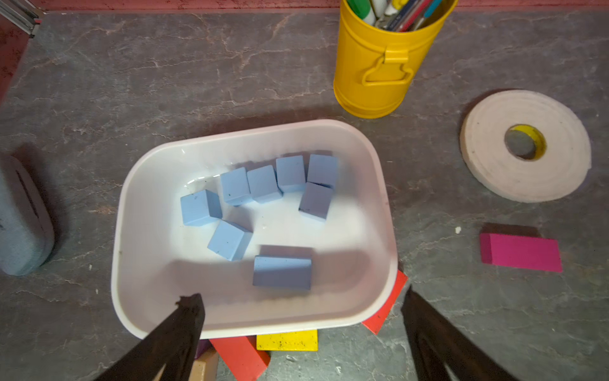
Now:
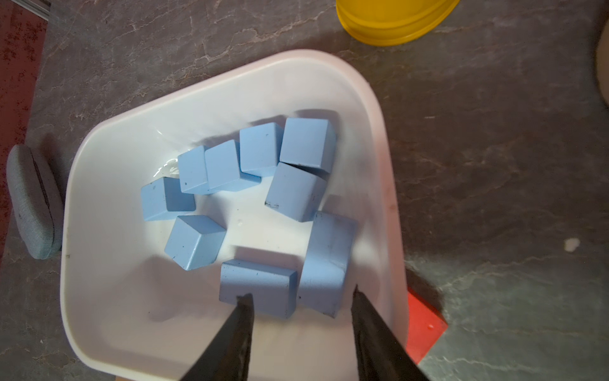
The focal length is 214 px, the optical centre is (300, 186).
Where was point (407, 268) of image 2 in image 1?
hidden
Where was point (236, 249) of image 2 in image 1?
[260, 247]
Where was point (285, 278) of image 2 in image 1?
[309, 261]
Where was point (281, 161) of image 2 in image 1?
[308, 181]
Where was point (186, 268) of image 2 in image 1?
[230, 259]
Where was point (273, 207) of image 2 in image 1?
[305, 211]
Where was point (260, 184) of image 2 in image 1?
[283, 198]
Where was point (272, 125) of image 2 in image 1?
[301, 157]
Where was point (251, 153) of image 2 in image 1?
[285, 174]
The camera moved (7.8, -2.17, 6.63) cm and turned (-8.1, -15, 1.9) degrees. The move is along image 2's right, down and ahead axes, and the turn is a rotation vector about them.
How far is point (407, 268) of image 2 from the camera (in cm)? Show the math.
Match in image 1: hidden, so can't triangulate
Depth by eye ~ 14.1 cm
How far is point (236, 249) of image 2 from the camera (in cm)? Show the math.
Match in image 1: (260, 247)
Lens distortion: small
Corrected for the turn = (260, 247) rotated by (8.1, 15, -1.9) degrees = (318, 215)
Disparity in x = 318 - 236 = 82 px
Pixels from centre = 318 - 300 = 18 px
Depth = (focal length * move right - pixels from centre * move ahead) / disparity = (214 * 7.8 - 18 * 6.63) / 82 = (1669.2 - 119.34) / 82 = 1549.86 / 82 = 18.9 cm
